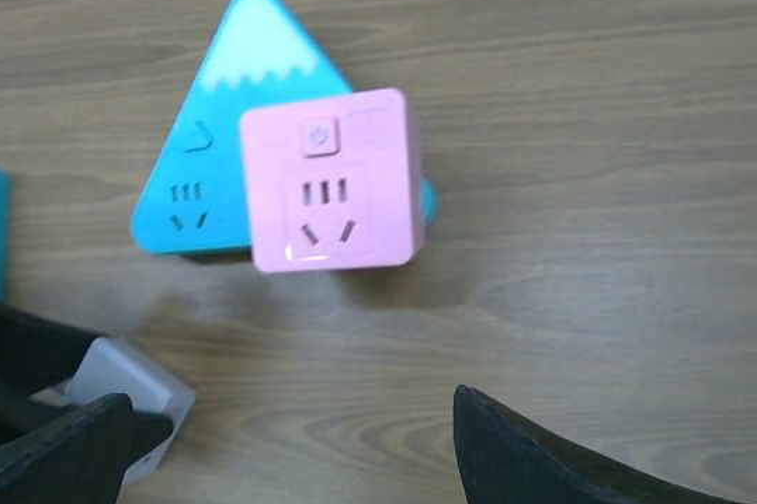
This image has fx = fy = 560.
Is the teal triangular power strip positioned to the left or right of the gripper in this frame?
left
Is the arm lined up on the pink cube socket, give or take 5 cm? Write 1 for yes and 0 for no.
1
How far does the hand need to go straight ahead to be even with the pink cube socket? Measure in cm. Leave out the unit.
8.4
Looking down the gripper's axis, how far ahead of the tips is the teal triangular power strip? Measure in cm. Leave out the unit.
17.5
